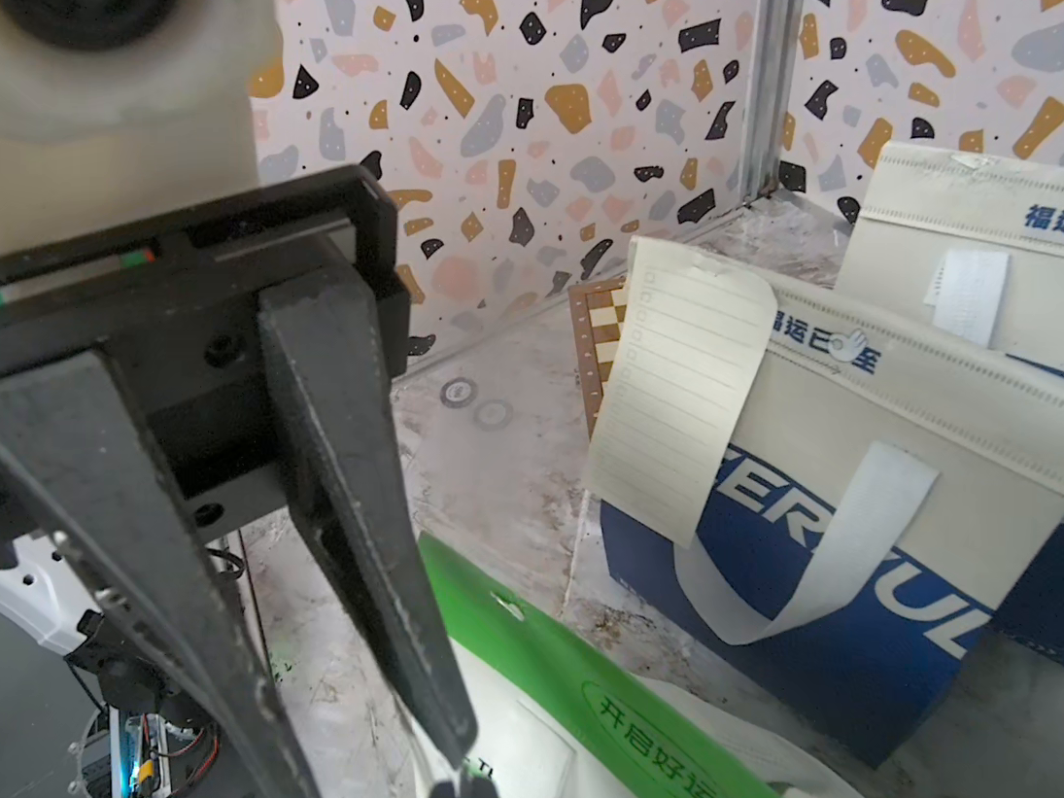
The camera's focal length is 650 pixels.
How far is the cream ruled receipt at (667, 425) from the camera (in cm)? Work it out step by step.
Physical size ≈ 13.5 cm
Opposite edges: (643, 522), (710, 254)
Apparent size = sqrt((710 - 643)^2 + (522 - 254)^2) = 276 px
Depth = focal length * physical size / apparent size = 650 * 13.5 / 276 = 31.8 cm
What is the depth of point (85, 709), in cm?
52.4
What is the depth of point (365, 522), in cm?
10.8
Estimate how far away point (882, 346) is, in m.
0.26
